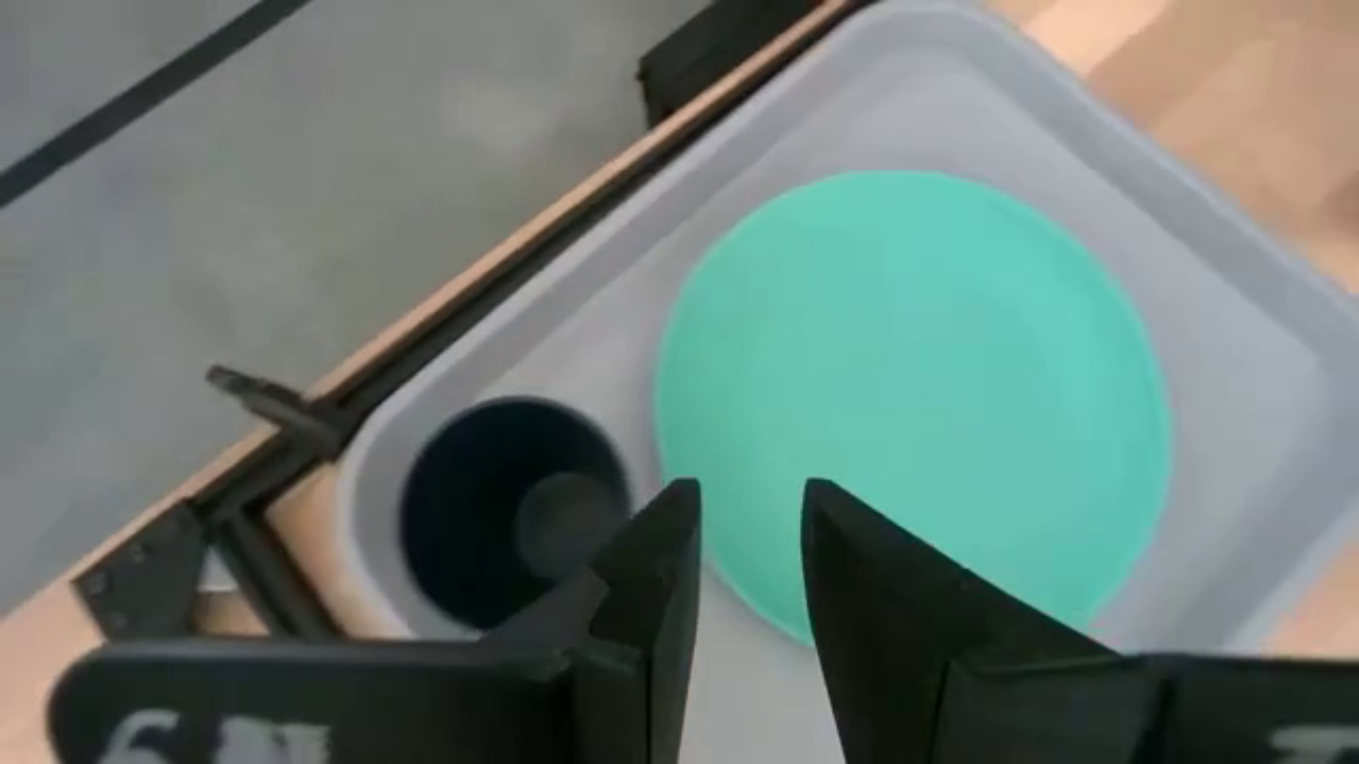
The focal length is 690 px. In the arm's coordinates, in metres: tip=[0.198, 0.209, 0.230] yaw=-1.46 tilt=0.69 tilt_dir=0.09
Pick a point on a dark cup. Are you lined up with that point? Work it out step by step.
Dark cup: pixel (514, 510)
Spot straight below the gripper: (704, 589)
Error right in the image ≈ -0.094 m
Error up in the image ≈ 0.038 m
Image right, in the arm's axes = (cos(yaw), sin(yaw)) = (cos(-1.46), sin(-1.46)) = (0.111, -0.994)
Image up, in the arm's axes = (-sin(yaw), cos(yaw)) = (0.994, 0.111)
Move = error right × image right + error up × image up = -0.094 × (0.111, -0.994) + 0.038 × (0.994, 0.111) = (0.027, 0.098) m
Target = tip + move = (0.198, 0.209) + (0.027, 0.098) = (0.225, 0.307) m
Distance to move = √(0.027² + 0.098²) = 0.102 m
Lined up (within 0.02 m)? 0.102 ≥ 0.02, so no
